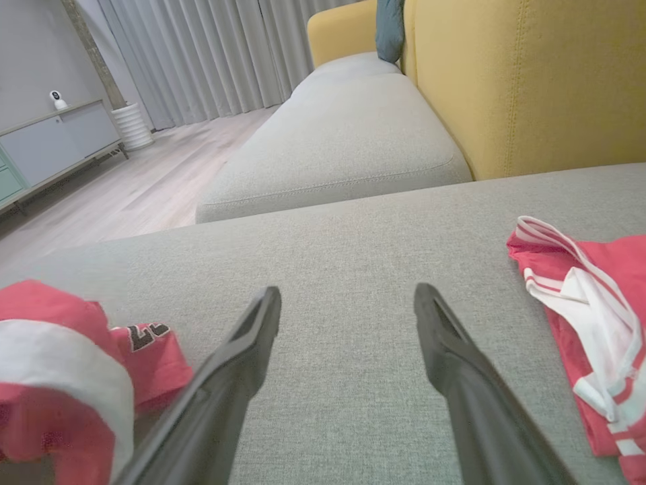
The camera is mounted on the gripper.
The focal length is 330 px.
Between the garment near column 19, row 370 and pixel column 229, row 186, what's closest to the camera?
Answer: garment near column 19, row 370
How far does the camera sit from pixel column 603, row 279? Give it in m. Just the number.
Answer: 0.17
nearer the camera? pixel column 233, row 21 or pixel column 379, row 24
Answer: pixel column 379, row 24
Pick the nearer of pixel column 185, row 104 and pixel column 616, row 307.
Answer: pixel column 616, row 307
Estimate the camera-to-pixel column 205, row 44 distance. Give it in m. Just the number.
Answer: 3.51
